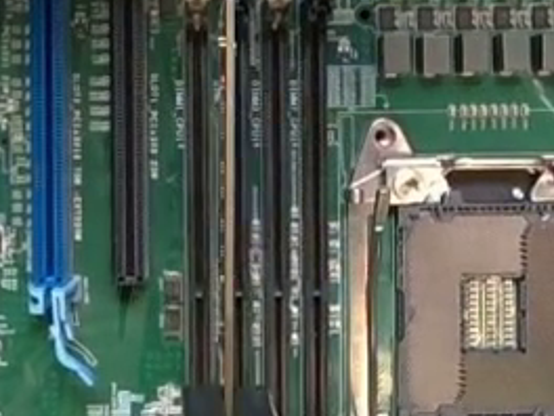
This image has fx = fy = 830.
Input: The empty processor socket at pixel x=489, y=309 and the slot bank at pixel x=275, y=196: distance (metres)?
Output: 0.065 m
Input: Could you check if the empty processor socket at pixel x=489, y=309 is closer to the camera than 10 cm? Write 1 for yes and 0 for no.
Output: 0
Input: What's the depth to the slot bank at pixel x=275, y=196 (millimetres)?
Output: 222 mm
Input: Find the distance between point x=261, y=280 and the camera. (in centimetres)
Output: 22.6 cm
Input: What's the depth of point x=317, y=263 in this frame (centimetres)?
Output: 22.6 cm
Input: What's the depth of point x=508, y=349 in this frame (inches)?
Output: 9.3 in
